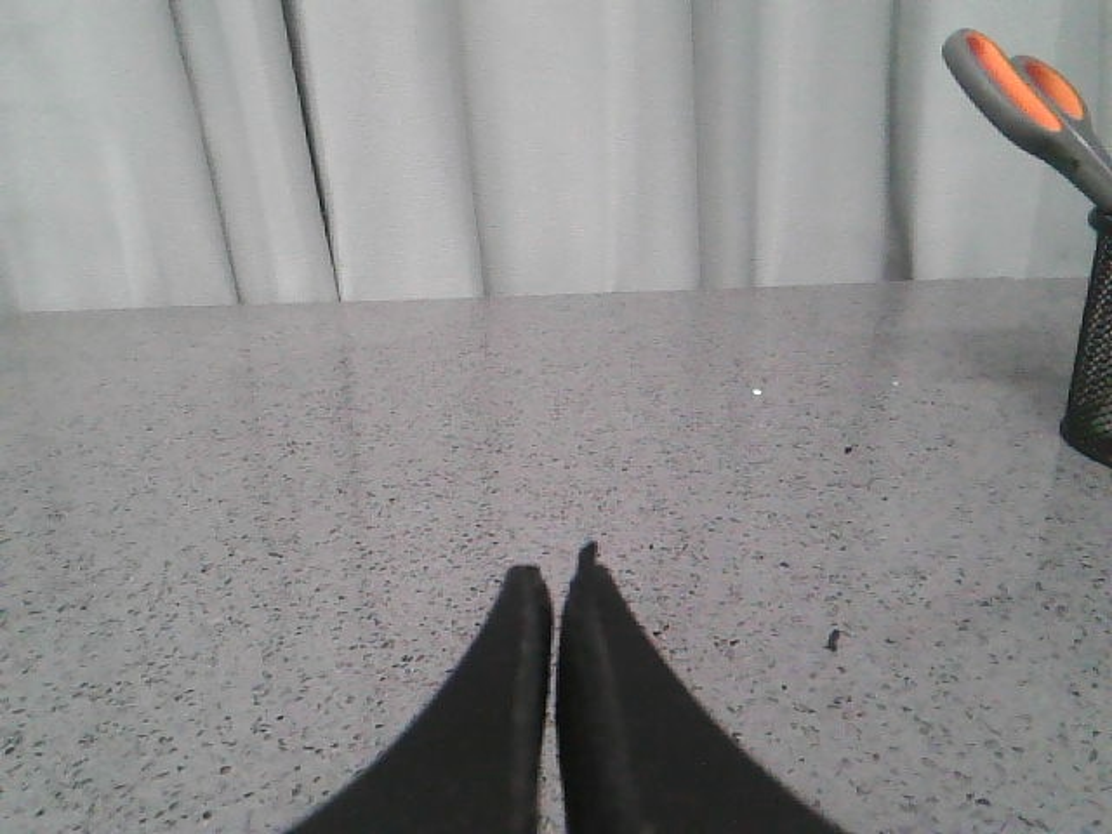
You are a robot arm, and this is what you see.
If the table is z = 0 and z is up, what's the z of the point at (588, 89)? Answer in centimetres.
13.9 centimetres

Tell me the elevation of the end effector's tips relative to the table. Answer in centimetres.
9.3 centimetres

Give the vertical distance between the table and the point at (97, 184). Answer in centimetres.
9.0 centimetres

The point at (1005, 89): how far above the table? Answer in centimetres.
14.2 centimetres

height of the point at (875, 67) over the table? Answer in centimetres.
14.5 centimetres

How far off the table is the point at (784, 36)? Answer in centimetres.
16.6 centimetres

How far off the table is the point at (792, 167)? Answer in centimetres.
8.4 centimetres

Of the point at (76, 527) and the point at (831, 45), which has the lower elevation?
the point at (76, 527)

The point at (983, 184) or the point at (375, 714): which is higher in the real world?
the point at (983, 184)

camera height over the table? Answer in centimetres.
16.6 centimetres

